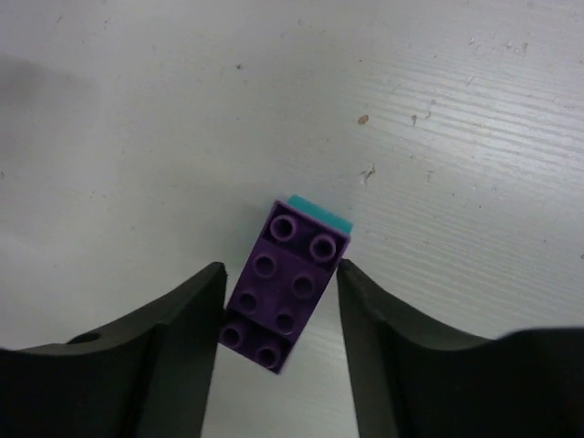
Input: For the log: distance between the spot at (24, 256) and the spot at (505, 83)? Answer in cm. Just the number.
Output: 28.7
Input: Checking: how far is the spot at (38, 149) from my camera right now? Answer in cm. Just the number.
Output: 21.3
Input: how far away is the spot at (398, 90) from the spot at (199, 422)
Answer in cm. Just the number.
Output: 16.2
